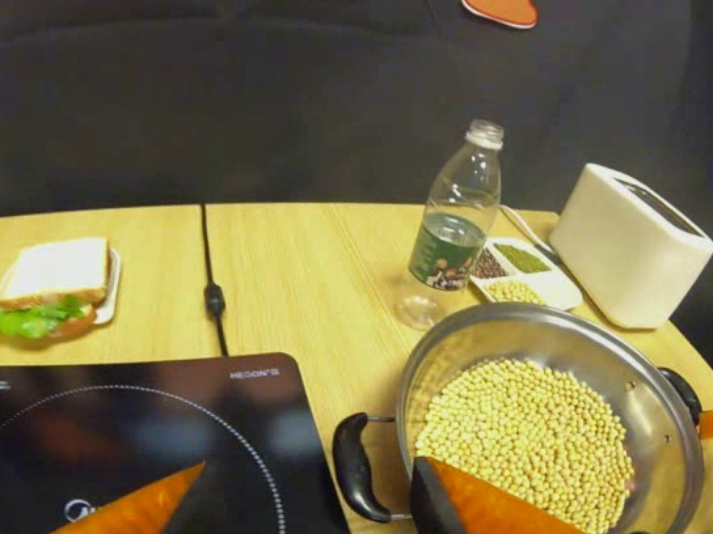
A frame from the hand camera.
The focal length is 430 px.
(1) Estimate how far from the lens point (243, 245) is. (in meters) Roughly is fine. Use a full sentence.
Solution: The distance from the camera to point (243, 245) is 0.50 meters.
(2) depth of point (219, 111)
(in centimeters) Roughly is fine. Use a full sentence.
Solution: Point (219, 111) is at a depth of 52 centimeters.
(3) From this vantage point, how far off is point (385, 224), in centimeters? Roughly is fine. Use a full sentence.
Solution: Along the camera's viewing axis, point (385, 224) is 61 centimeters out.
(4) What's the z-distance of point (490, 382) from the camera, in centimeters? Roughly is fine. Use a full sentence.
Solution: Point (490, 382) has a depth from the camera of 35 centimeters.
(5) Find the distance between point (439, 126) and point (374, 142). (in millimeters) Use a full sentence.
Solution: From point (439, 126) to point (374, 142) it is 117 millimeters.
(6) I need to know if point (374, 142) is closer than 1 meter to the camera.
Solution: yes
